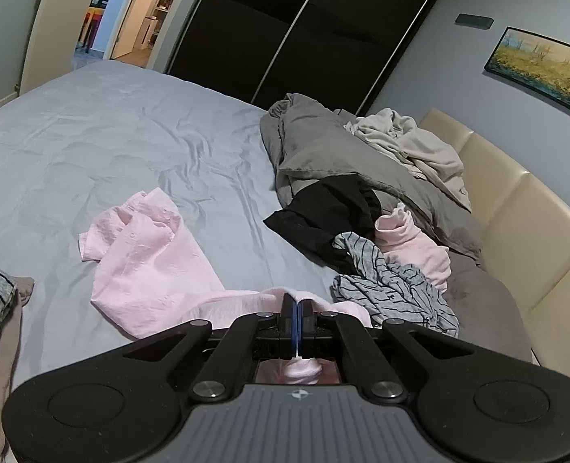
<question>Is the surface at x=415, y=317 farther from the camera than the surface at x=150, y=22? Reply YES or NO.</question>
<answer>NO</answer>
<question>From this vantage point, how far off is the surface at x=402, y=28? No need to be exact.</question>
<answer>Its depth is about 2.1 m.</answer>
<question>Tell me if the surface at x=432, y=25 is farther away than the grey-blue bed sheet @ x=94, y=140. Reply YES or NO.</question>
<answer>YES</answer>
